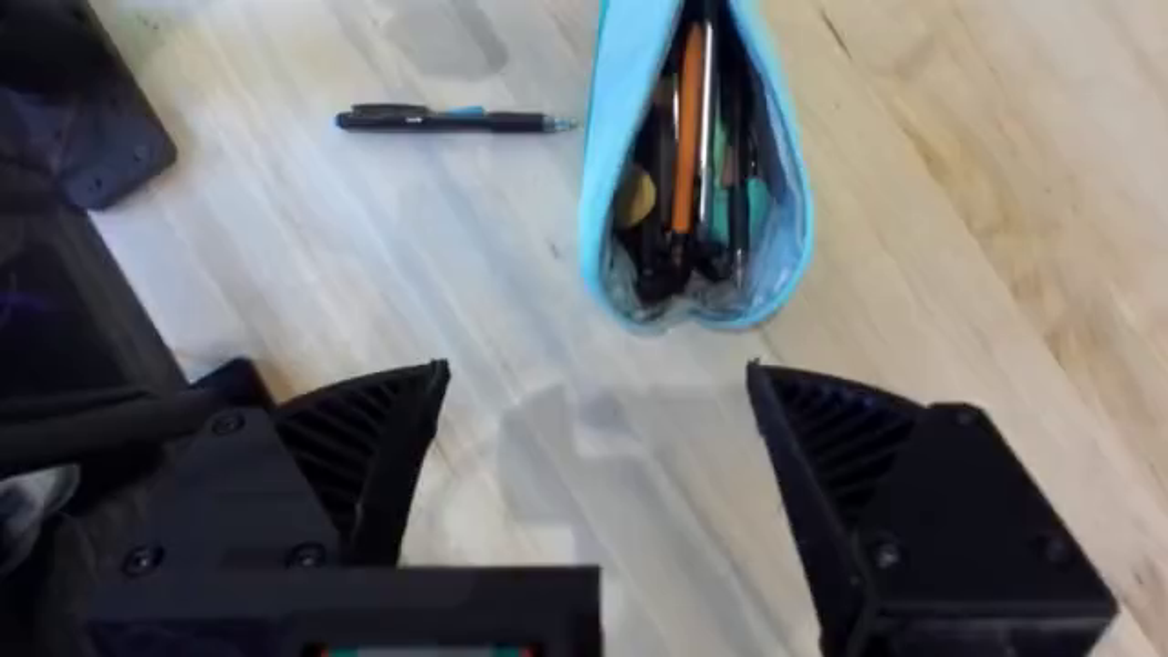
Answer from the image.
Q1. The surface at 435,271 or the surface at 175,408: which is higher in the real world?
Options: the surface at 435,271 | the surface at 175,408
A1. the surface at 175,408

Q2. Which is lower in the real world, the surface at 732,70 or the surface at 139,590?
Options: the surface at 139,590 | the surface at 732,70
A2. the surface at 732,70

